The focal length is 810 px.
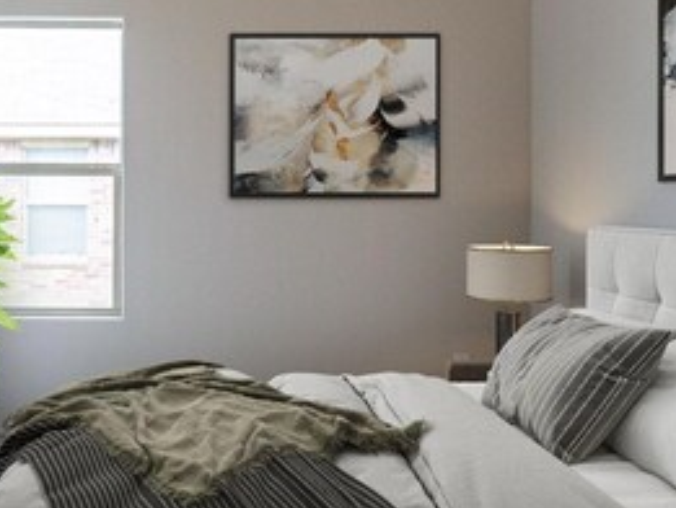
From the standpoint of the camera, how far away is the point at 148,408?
85.4 inches

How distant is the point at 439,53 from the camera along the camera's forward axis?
4119 millimetres

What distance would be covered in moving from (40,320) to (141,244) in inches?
25.1

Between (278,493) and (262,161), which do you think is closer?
(278,493)

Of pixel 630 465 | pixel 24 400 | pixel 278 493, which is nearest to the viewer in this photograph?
pixel 278 493

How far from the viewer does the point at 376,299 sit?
4.16 metres

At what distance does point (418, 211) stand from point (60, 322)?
6.21 ft

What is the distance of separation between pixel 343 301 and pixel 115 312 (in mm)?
1167

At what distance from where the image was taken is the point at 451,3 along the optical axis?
162 inches

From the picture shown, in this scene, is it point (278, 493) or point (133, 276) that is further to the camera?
point (133, 276)

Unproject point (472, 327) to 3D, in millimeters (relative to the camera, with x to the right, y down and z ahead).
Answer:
(659, 367, 4235)

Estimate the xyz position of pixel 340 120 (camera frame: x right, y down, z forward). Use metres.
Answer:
(0.00, -0.68, 4.08)

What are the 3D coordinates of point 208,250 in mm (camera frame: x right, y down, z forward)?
(-665, -22, 4028)

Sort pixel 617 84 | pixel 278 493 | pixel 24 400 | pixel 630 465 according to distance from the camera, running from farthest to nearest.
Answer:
pixel 24 400 > pixel 617 84 > pixel 630 465 > pixel 278 493

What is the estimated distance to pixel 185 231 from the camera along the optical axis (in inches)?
158

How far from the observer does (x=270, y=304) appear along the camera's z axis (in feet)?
13.4

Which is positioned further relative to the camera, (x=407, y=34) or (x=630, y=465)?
(x=407, y=34)

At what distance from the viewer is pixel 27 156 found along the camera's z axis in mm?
3983

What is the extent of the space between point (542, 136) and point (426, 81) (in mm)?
622

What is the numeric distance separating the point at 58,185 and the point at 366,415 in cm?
250

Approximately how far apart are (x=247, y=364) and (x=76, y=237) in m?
1.09

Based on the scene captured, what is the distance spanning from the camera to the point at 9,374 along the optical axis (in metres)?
3.92

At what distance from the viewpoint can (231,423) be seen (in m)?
2.03
